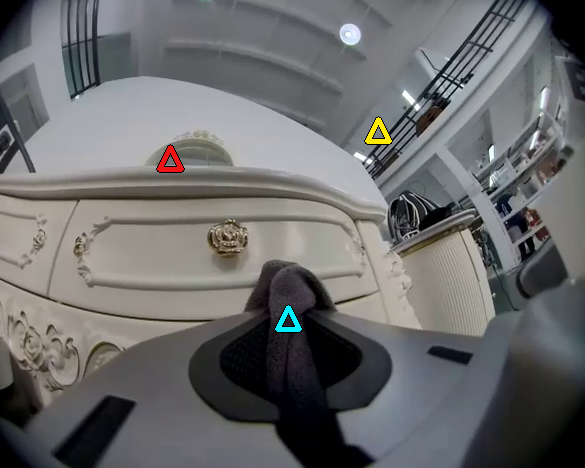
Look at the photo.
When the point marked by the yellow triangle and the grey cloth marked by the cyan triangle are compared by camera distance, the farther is the point marked by the yellow triangle.
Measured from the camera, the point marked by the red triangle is 0.63 metres away.
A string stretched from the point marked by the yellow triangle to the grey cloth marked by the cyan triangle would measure 5.12 metres.
